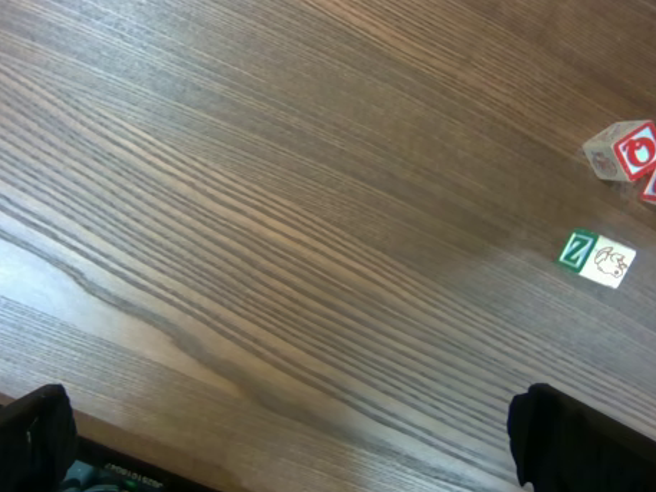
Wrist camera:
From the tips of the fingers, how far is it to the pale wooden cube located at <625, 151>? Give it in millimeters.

That's about 309 mm.

